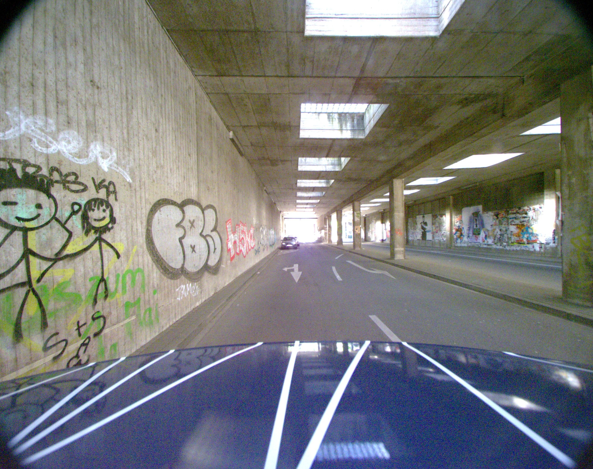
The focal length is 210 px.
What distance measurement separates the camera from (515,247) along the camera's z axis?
500 inches

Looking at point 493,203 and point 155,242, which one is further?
point 493,203

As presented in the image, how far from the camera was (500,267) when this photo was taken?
898 cm

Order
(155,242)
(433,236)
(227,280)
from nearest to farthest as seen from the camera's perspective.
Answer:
(155,242) → (227,280) → (433,236)

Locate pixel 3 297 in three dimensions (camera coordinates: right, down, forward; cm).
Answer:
(-212, 44, 150)

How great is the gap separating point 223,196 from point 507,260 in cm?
1482

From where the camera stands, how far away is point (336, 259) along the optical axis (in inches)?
521

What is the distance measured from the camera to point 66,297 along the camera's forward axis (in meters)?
1.94

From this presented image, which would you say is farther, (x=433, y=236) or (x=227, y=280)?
(x=433, y=236)

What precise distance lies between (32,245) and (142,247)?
3.89 feet

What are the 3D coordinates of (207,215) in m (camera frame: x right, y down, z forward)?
(-2.19, -0.52, 5.06)

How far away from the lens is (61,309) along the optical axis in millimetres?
1888

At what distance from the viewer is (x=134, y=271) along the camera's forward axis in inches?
108

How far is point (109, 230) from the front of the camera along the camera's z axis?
2397mm

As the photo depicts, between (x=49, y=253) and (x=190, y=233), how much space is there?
245 centimetres

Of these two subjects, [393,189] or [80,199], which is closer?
[80,199]

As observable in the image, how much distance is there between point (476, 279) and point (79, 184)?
29.9ft

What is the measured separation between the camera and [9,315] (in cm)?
155

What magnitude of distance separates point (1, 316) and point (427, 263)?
12.5 metres

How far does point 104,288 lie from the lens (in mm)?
2326

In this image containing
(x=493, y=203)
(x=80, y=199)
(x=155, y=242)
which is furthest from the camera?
(x=493, y=203)

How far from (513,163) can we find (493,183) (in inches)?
159

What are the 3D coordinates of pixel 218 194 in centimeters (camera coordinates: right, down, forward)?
(-223, -120, 588)
